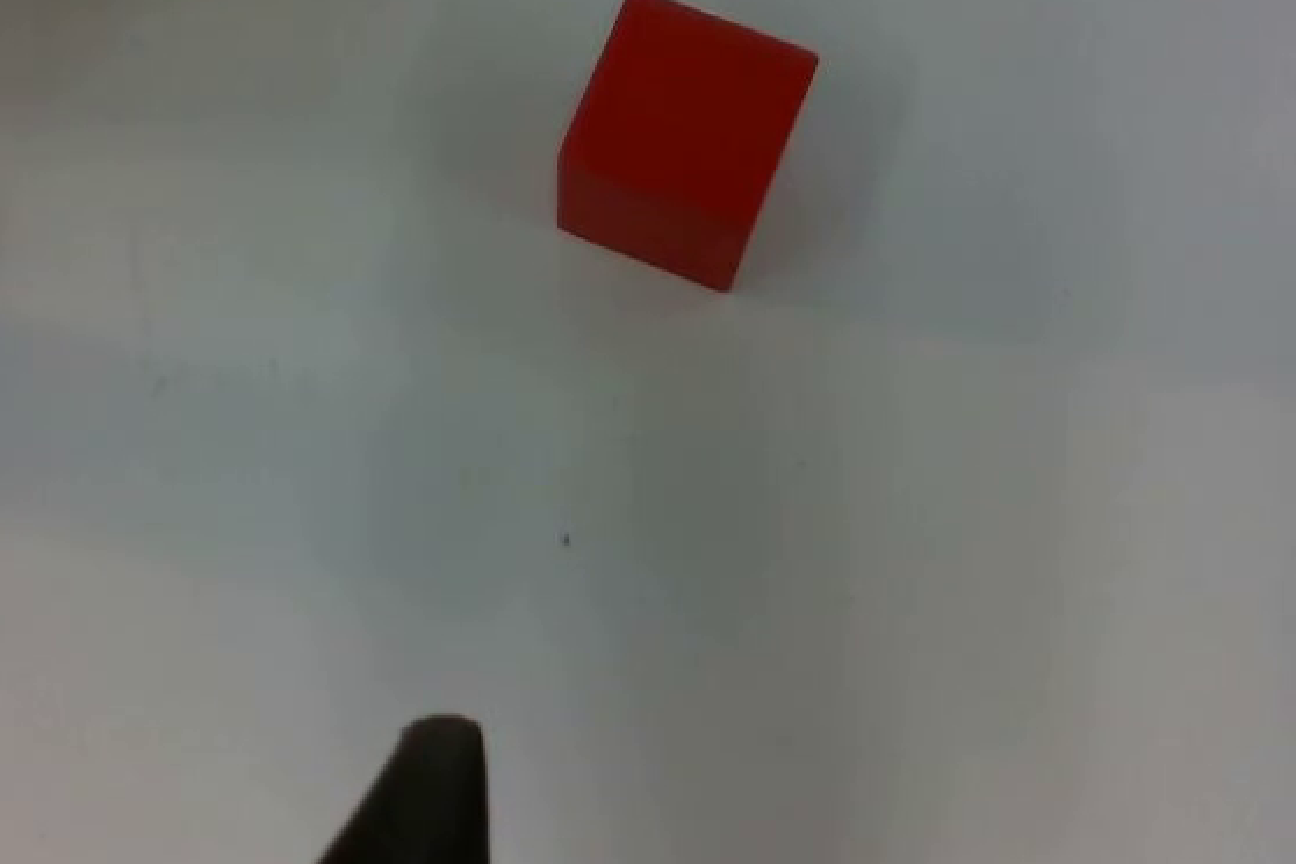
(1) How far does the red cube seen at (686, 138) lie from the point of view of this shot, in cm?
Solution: 33.1
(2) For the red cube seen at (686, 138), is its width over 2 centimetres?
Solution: yes
